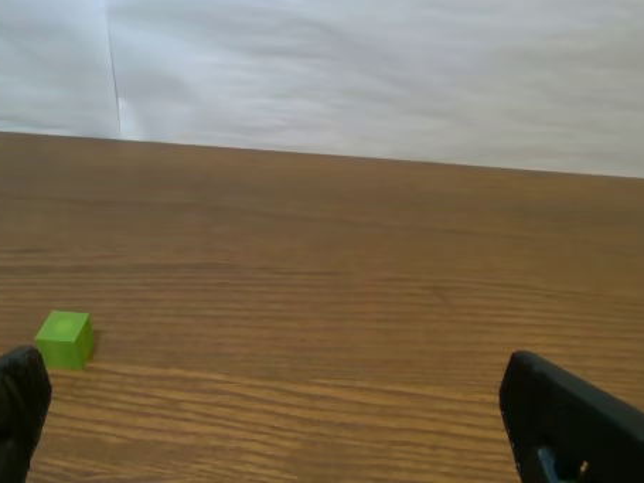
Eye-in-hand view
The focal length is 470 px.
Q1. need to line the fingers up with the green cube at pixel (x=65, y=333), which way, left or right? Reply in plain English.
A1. To reach the green cube at pixel (x=65, y=333), the hand has to go left.

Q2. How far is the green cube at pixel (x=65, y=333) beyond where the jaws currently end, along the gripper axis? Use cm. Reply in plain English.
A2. Along the gripper's pointing direction, the green cube at pixel (x=65, y=333) lies ahead of the fingertips by 16.1 cm.

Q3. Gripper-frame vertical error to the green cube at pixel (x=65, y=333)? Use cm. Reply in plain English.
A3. For the arm to point straight at the green cube at pixel (x=65, y=333), its up/down shift in the gripper's own frame is 12.9 cm down.

